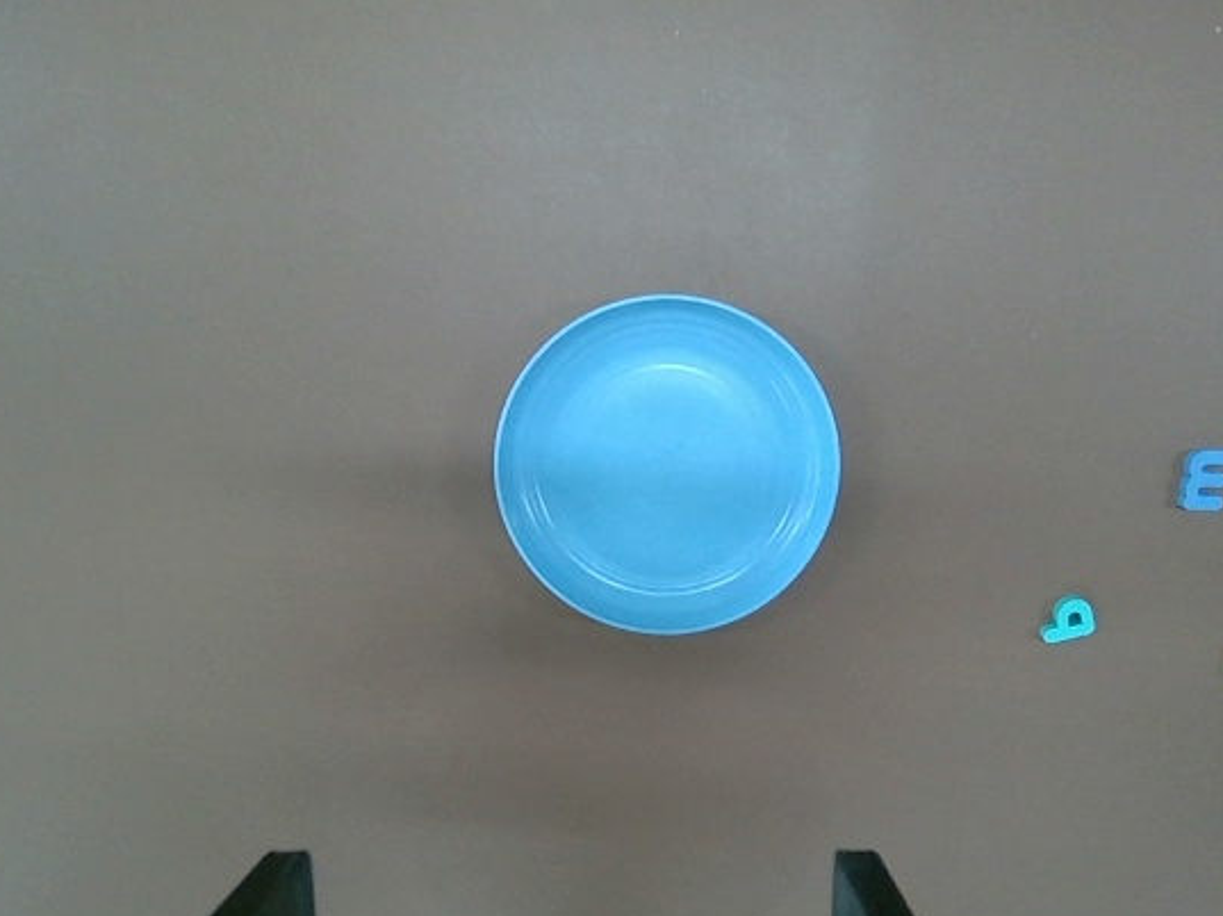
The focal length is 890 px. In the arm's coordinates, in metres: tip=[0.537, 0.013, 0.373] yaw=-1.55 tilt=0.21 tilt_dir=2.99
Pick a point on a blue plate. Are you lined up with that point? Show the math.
Blue plate: pixel (666, 468)
Going straight down, the gripper lands at: (634, 459)
Offset right in the picture ≈ 0.018 m
Offset up in the picture ≈ -0.005 m
Picture right, in the arm's axes = (cos(yaw), sin(yaw)) = (cos(-1.55), sin(-1.55)) = (0.021, -1.000)
Picture up, in the arm's axes = (-sin(yaw), cos(yaw)) = (1.000, 0.021)
Move = offset right × picture right + offset up × picture up = 0.018 × (0.021, -1.000) + (-0.005) × (1.000, 0.021) = (-0.005, -0.018) m
New position = tip + move = (0.537, 0.013) + (-0.005, -0.018) = (0.532, -0.005) m
Length of the move = √((-0.005)² + (-0.018)²) = 0.019 m
Lined up (within 0.02 m)? 0.019 < 0.02, so yes
